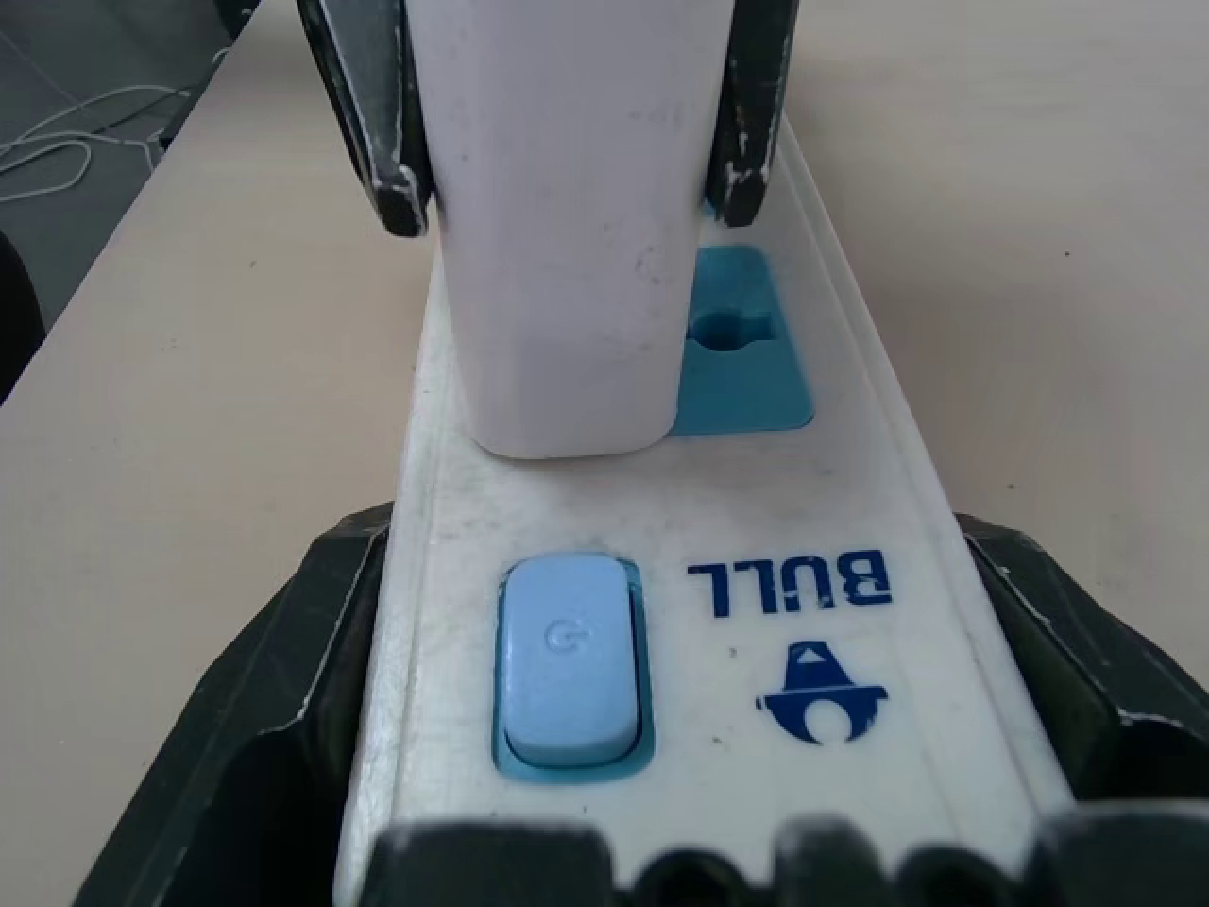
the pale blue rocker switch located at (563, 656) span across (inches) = 0.5
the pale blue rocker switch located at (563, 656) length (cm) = 1.9
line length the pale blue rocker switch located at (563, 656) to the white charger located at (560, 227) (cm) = 3.7
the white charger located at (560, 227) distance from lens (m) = 0.063
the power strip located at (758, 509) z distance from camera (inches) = 3.0
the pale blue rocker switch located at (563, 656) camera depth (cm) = 6.5
